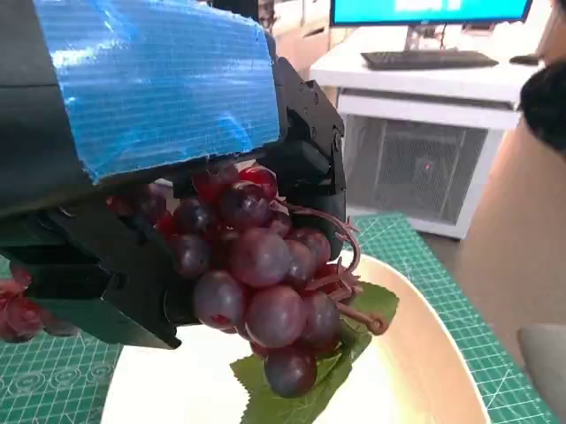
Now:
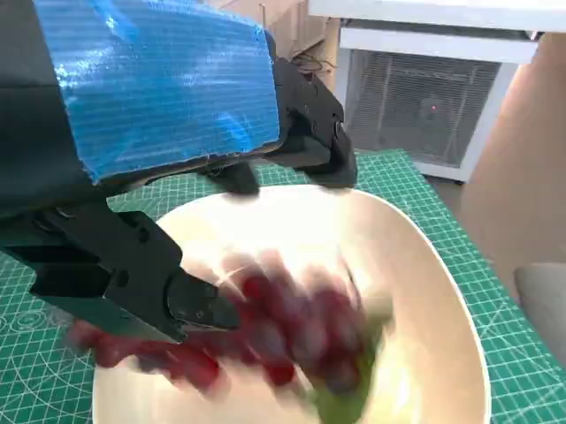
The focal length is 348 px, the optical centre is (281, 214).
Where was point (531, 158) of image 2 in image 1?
[524, 216]
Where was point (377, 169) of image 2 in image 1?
[376, 231]
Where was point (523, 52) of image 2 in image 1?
[507, 120]
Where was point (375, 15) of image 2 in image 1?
[370, 85]
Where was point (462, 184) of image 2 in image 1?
[459, 240]
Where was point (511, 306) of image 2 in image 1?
[516, 372]
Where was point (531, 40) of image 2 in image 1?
[513, 110]
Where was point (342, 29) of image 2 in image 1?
[340, 97]
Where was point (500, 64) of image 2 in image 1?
[487, 130]
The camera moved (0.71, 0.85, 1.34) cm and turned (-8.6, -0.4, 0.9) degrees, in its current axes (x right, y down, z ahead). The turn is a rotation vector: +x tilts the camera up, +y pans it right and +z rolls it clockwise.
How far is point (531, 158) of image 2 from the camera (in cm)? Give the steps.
In image 1: (524, 216)
Lens distortion: small
Corrected for the turn = (524, 216) rotated by (8.6, 0.4, -0.9) degrees = (530, 159)
Parallax in x = 530 − 531 = -1 px, too small to triangulate
Depth ≈ 152.7 cm
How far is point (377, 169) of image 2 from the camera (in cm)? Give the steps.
In image 1: (376, 231)
Lens distortion: small
Corrected for the turn = (376, 231) rotated by (8.6, 0.4, -0.9) degrees = (379, 177)
Parallax in y = 177 − 169 = 8 px, too small to triangulate
Depth ≈ 43.3 cm
